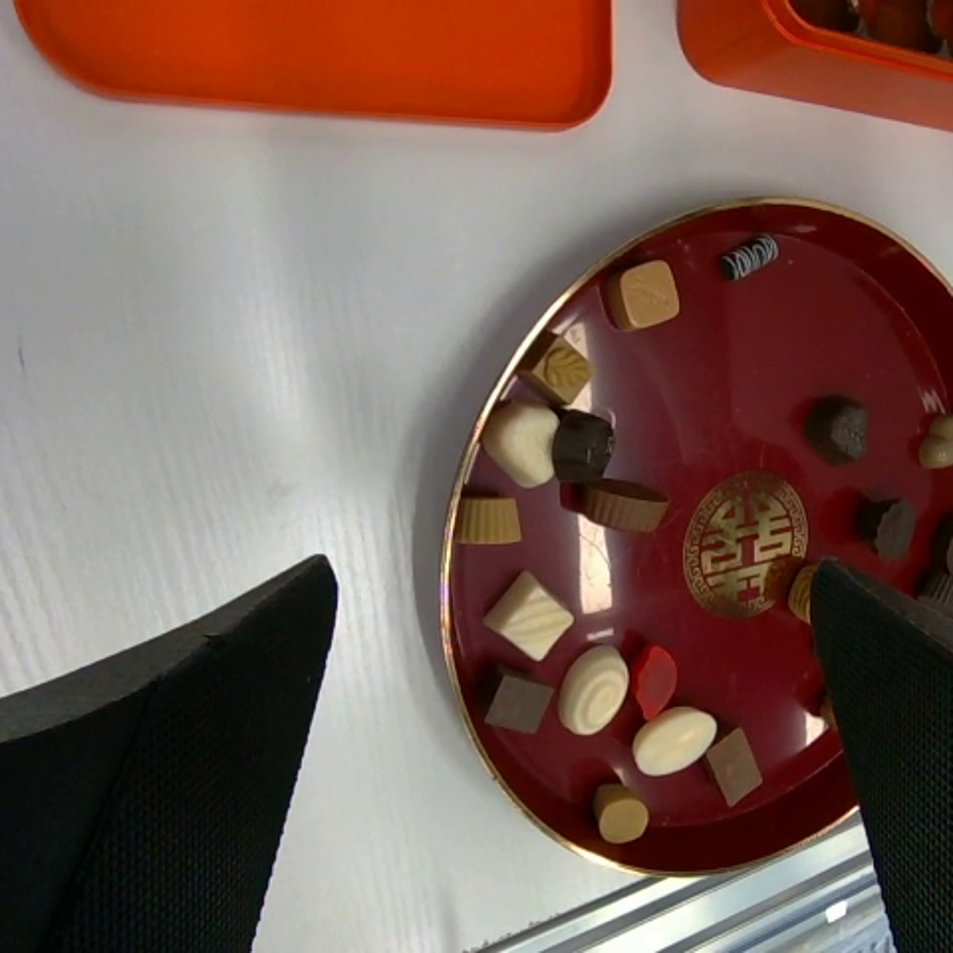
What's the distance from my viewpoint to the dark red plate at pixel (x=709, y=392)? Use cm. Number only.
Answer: 33.9
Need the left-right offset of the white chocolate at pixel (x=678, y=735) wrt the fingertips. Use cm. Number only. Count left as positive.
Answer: -4.3
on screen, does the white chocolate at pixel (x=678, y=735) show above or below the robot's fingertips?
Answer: below
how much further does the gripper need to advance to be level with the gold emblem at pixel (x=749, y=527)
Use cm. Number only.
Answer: 13.2
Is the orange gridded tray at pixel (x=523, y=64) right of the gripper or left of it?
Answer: left
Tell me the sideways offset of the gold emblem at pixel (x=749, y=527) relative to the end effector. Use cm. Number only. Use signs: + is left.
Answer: -7.8
